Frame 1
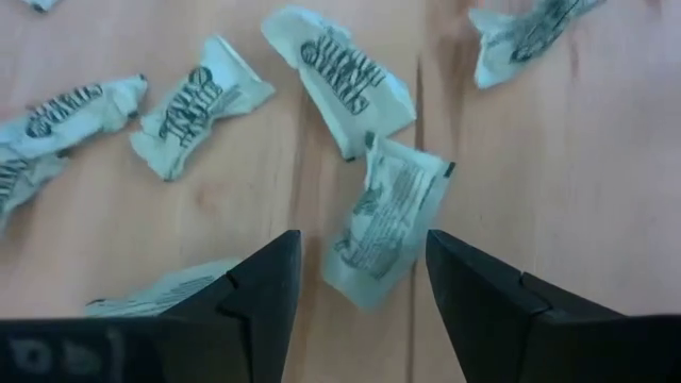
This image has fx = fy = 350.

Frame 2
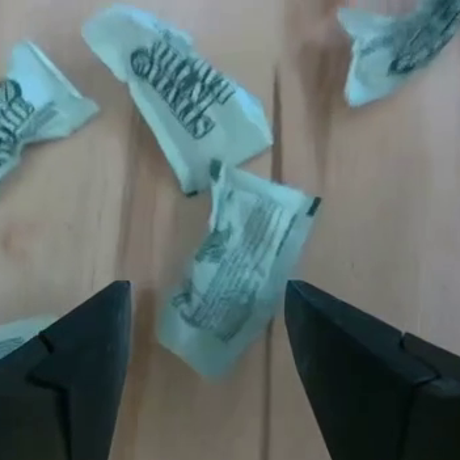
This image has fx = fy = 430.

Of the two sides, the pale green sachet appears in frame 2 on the left.
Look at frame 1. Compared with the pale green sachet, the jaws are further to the right in the image.
